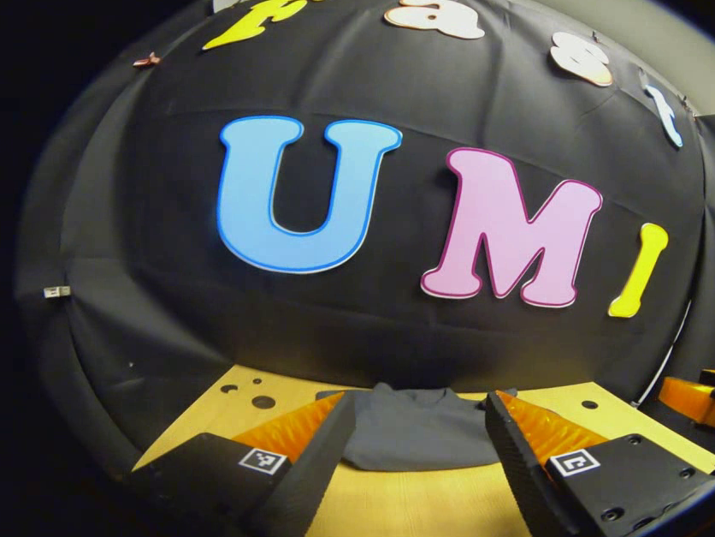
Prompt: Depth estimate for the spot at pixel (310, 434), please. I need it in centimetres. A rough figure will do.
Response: 10

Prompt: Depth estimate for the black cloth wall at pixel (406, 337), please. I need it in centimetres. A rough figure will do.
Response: 53

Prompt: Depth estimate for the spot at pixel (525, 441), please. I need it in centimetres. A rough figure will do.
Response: 7

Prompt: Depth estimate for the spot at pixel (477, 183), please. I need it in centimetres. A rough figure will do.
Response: 42

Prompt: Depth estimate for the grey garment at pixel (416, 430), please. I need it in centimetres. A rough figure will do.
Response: 47

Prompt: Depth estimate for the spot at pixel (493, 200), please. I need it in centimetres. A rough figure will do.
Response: 42

